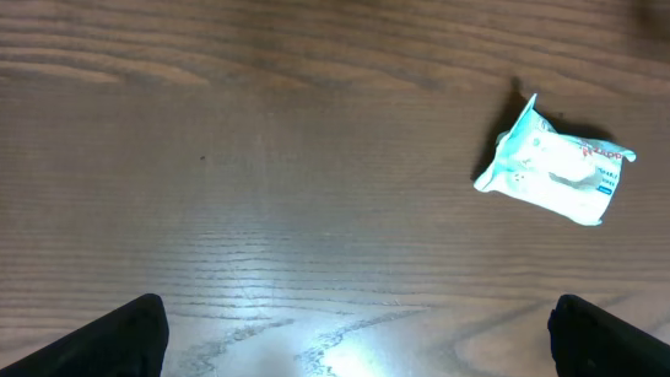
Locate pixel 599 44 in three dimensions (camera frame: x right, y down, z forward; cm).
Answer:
(23.1, -12.5, 33.0)

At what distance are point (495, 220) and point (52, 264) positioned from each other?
0.344 m

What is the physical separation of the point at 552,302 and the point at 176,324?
31.6 centimetres

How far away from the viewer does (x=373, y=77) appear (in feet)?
1.024

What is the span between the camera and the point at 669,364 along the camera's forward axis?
0.061 metres

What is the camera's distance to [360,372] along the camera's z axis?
0.331 m

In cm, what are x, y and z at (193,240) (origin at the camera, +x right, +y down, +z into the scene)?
(-10.7, 3.9, 30.8)

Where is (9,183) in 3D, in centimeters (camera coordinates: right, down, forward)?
(-23.0, -0.4, 29.1)

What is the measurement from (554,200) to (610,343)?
0.886ft

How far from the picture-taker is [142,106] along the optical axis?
29.6cm

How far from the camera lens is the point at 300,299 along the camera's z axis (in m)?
0.320

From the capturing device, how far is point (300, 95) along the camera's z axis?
1.009 ft

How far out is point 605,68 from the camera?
1.090 feet

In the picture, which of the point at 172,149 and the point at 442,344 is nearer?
the point at 172,149

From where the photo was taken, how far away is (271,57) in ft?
0.994

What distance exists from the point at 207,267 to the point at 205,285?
0.014 metres

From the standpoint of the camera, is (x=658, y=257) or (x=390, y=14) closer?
(x=390, y=14)

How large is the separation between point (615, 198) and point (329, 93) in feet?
0.890

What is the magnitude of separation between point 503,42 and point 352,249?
0.212 m

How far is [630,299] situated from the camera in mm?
353
